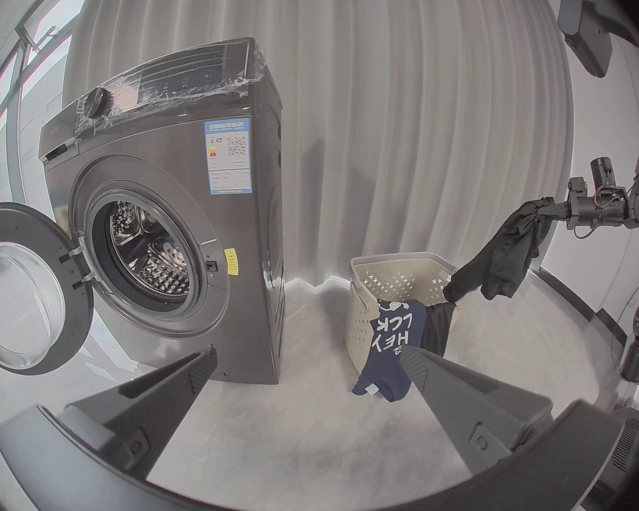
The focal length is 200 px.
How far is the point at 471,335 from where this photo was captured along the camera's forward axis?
77.5 cm

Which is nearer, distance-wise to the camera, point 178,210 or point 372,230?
point 178,210

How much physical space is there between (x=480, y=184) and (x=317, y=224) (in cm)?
90.0

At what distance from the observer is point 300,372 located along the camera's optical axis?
24.76 inches

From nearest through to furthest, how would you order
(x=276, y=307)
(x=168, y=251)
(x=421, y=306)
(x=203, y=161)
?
(x=203, y=161)
(x=421, y=306)
(x=276, y=307)
(x=168, y=251)

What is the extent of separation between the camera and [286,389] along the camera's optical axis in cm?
56.5

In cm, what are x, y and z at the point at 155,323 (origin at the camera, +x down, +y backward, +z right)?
(18.7, -40.7, -43.3)

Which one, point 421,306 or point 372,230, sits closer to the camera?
point 421,306

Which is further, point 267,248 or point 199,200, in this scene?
point 267,248

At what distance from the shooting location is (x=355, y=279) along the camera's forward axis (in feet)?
1.82

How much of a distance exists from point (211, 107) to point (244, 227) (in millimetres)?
191

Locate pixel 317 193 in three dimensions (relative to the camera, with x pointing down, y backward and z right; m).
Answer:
(-0.267, -0.822, -0.007)

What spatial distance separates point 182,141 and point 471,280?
0.71 m

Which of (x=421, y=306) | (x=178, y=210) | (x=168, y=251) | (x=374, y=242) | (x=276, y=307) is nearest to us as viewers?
(x=178, y=210)

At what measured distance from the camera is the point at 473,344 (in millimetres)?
728

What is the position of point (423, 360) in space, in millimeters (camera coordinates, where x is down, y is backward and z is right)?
(50, -82, 50)

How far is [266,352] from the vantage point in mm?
462

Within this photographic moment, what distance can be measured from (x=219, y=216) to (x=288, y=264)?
0.73m

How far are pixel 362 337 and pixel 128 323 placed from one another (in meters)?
0.71

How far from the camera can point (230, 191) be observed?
274 mm

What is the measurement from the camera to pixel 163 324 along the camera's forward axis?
408 millimetres

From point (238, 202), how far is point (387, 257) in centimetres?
54.2

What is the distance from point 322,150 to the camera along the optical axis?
0.73 meters
